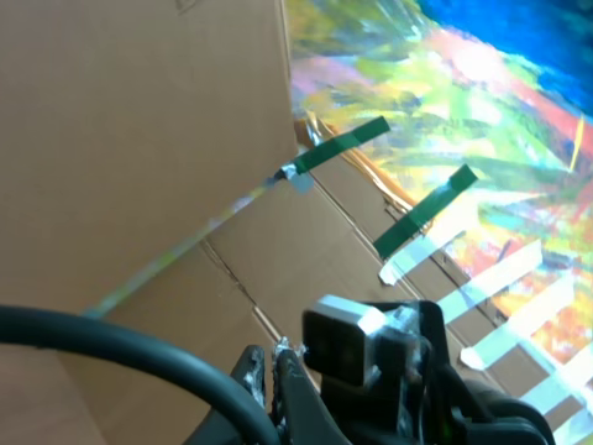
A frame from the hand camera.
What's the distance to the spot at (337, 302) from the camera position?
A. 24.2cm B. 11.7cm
A.

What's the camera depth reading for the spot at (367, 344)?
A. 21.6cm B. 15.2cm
A.

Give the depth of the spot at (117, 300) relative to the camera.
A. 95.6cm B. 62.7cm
A.

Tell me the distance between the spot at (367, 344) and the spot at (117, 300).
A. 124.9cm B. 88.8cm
B.

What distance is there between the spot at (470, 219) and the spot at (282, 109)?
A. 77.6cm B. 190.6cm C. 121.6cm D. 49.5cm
D.

